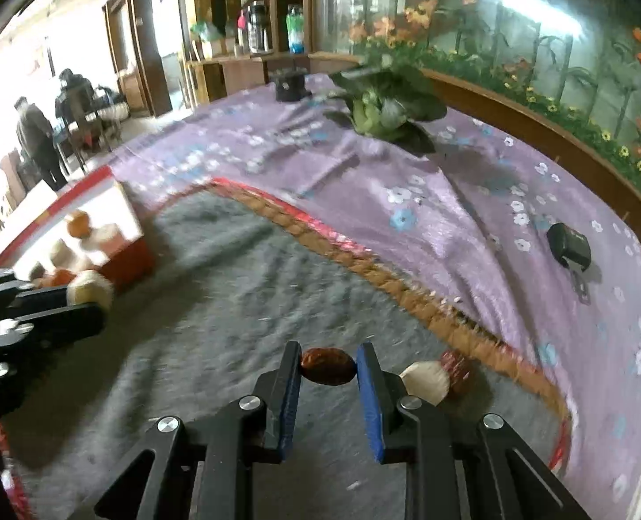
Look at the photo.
| camera range to the point at column 284, row 205 | 8.8 in |
| depth to the point at column 430, row 182 | 10.2 in |
| the point at column 429, row 346 / the point at column 430, row 182 distance | 7.1 in |
| the point at column 334, row 401 camera distance | 5.2 in |
| the point at column 429, row 346 camera range | 5.8 in |
| the point at column 284, row 205 to the point at column 262, row 285 dist | 3.1 in |
| camera depth of the point at column 262, row 285 | 7.0 in |
